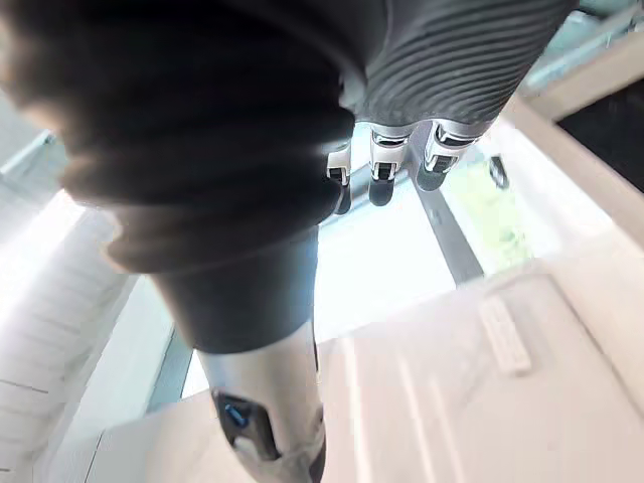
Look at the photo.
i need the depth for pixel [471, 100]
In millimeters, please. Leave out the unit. 101
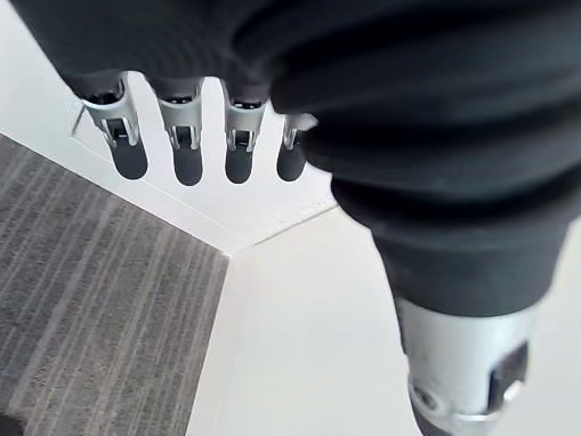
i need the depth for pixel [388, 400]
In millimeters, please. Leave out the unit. 357
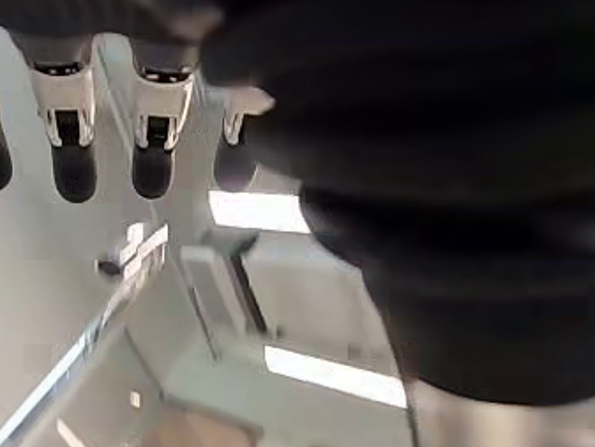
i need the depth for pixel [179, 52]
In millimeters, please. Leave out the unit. 127
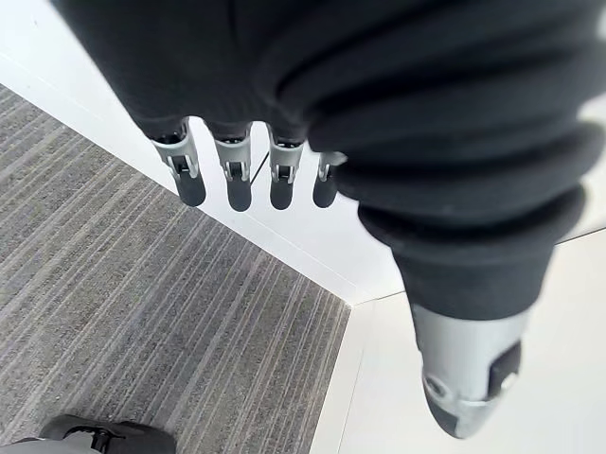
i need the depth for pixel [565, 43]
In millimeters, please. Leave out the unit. 44
